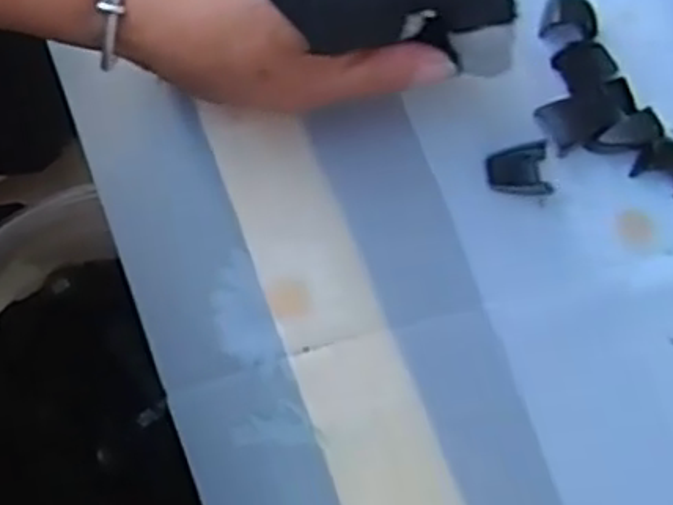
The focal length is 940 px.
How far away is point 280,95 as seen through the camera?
0.312 meters

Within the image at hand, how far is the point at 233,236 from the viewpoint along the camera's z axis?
336 millimetres

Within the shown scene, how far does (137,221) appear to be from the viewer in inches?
13.98

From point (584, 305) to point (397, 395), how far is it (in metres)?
0.076

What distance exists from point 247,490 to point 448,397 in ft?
0.252

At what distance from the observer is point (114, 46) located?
29.7cm

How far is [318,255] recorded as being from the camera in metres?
0.341

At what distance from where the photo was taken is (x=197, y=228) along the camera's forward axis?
34.2 centimetres

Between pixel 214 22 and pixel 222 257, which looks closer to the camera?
pixel 214 22

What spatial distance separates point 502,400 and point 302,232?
88mm

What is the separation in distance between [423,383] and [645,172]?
11.8cm

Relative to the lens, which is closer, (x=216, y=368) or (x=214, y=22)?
(x=214, y=22)

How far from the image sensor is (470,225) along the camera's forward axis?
1.165ft

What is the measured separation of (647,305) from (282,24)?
0.170 meters

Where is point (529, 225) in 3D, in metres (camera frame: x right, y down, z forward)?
(0.066, -0.010, 0.363)

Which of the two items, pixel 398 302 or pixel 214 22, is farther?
pixel 398 302

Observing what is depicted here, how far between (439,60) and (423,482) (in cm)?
14.0

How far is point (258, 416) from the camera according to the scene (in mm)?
335

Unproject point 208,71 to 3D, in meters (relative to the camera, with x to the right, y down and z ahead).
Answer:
(-0.041, -0.059, 0.301)

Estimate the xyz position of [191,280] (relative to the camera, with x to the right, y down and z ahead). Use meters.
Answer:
(-0.054, 0.011, 0.343)

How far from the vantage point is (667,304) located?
372mm
